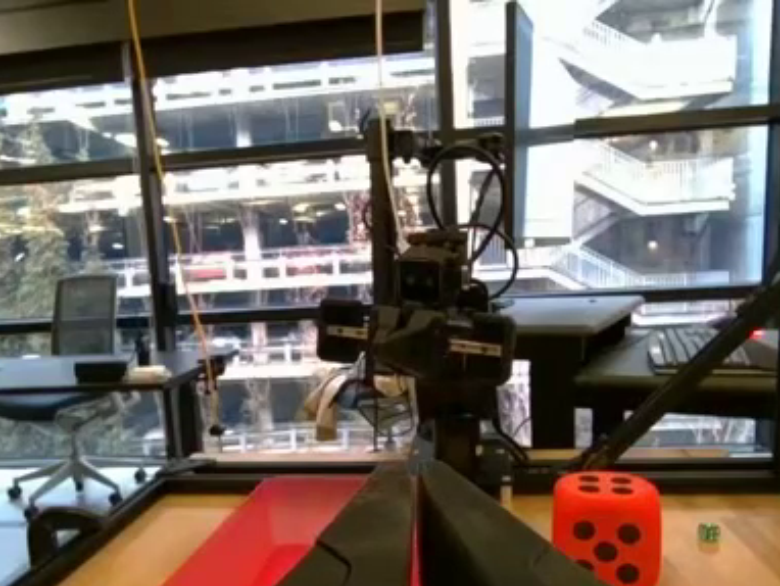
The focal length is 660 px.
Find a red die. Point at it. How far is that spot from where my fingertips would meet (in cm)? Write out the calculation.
Where the fingertips would meet: pixel (404, 490), depth ≈ 11.0 cm
Red die: pixel (607, 523), depth ≈ 43.4 cm
Ahead = object depth − fingertip depth = 43.4 − 11.0 = 32.4 cm
Right of the fingertips ≈ 16.4 cm
Down from the fingertips ≈ 7.9 cm
Distance = √(ahead² + right² + down²) = √(32.4² + 16.4² + 7.9²) = 37.2 cm
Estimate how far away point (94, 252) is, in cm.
278.3
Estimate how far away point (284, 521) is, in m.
0.574
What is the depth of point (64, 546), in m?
0.559
